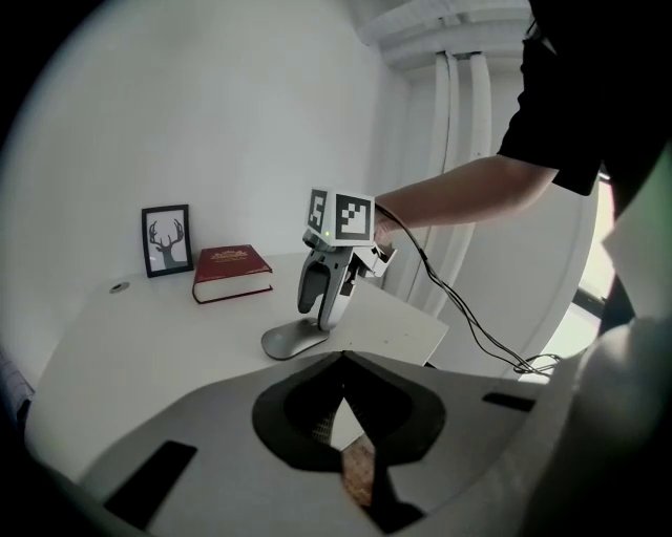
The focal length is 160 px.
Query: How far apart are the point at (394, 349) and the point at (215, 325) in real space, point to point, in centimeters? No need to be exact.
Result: 31 centimeters.
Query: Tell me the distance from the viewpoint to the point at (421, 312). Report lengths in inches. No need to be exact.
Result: 14 inches.
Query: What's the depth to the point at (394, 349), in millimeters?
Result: 241 millimeters.
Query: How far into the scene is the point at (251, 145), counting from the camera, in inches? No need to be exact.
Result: 16 inches.
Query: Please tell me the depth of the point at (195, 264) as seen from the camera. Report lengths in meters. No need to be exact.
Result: 0.42 meters.
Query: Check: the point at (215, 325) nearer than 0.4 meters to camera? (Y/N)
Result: Y.
